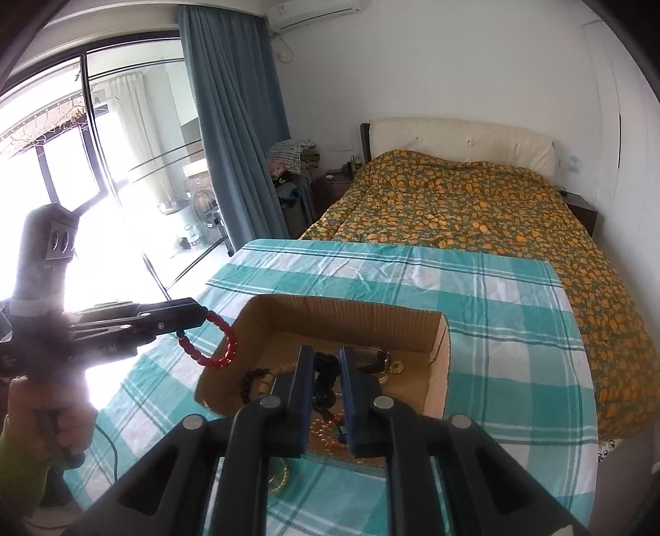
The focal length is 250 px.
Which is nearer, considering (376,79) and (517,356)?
(517,356)

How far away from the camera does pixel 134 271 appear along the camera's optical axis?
6.461ft

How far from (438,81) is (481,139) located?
608 millimetres

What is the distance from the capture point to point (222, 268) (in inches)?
26.71

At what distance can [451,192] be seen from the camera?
1501 mm

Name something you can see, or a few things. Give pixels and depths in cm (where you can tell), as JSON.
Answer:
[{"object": "box", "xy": [347, 311], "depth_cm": 35.2}, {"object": "blue curtain", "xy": [231, 135], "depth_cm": 146.3}, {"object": "dark cord pendant", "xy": [323, 371]}]

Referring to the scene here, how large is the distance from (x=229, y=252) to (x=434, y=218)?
1.59 m

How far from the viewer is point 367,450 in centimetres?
6.2

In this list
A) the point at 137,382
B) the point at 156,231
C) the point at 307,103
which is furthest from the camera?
the point at 156,231

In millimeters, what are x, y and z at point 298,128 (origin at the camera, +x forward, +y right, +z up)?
(2214, -278, 1603)

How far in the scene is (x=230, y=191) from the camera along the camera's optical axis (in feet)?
5.34

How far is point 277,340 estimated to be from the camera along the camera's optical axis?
0.43m

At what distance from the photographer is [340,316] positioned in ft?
1.19

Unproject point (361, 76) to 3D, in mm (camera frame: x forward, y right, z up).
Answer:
(1639, 321, 1833)

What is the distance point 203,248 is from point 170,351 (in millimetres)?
2494

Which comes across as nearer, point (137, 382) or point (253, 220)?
point (137, 382)

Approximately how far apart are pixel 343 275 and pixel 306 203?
1.94 metres

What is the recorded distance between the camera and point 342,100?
186.3cm
